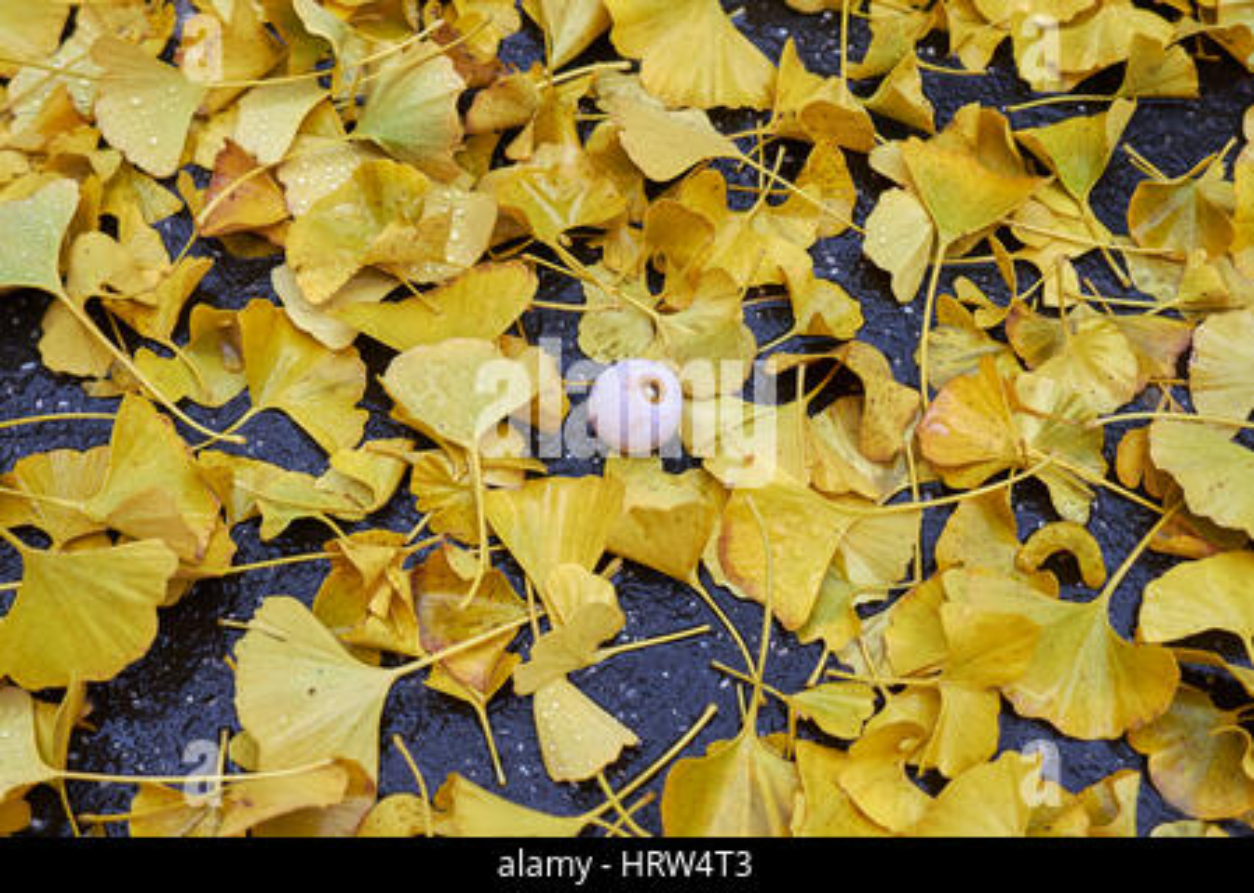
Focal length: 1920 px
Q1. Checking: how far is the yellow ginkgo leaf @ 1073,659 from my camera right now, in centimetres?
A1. 51 centimetres.

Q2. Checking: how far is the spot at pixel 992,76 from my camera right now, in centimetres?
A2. 63 centimetres.

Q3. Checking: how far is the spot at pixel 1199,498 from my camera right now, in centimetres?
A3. 52 centimetres.

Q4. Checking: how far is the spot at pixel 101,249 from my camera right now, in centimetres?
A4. 56 centimetres.

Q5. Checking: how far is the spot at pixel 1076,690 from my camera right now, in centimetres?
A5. 51 centimetres.

